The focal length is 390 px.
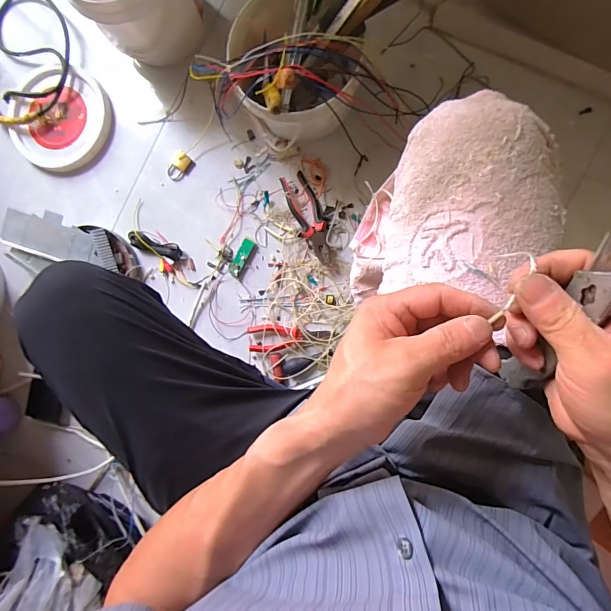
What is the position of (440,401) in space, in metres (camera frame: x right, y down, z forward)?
(0.123, 0.086, 0.361)

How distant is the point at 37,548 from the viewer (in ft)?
2.243

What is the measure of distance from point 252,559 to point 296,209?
596 mm

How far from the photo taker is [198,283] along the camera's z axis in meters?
0.800

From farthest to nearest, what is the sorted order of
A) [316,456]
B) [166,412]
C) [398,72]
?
1. [398,72]
2. [166,412]
3. [316,456]

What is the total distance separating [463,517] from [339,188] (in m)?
0.615

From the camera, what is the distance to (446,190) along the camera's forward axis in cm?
34.4

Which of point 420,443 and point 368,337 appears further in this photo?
point 420,443

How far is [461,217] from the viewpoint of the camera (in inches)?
13.33

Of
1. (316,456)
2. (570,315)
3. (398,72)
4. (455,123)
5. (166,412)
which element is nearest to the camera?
(570,315)

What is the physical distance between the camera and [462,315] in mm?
257

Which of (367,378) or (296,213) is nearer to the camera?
(367,378)

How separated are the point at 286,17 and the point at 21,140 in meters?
0.635

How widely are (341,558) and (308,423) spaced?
0.322 ft

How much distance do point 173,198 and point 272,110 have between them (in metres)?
0.323

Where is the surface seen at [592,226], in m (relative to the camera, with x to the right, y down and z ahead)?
(0.536, -0.151, 0.728)

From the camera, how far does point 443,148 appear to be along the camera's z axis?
0.346 metres

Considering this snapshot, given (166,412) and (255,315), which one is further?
(255,315)

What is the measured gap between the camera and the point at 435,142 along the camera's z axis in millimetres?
352

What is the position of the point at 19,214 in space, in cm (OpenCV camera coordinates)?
(-60.1, -19.3, 78.2)

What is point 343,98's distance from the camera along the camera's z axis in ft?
1.997

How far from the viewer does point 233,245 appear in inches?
31.26

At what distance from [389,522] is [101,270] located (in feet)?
1.242
